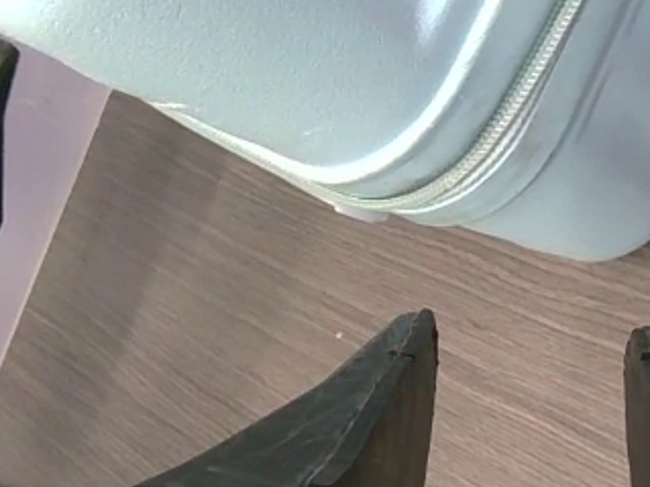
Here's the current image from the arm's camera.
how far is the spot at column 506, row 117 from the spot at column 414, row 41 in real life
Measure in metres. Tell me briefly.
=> It comes to 0.033 m.
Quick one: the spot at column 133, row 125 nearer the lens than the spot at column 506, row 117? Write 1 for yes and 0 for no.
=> 0
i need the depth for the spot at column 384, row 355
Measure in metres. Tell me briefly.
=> 0.125 m.
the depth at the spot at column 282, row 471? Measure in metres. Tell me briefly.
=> That's 0.087 m.
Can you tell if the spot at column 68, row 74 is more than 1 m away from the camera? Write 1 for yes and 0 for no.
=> 0
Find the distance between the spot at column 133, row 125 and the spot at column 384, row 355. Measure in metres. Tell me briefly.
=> roughly 0.476 m
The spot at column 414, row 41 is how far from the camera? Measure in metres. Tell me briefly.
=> The depth is 0.191 m.
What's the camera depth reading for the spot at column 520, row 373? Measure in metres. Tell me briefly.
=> That's 0.332 m.
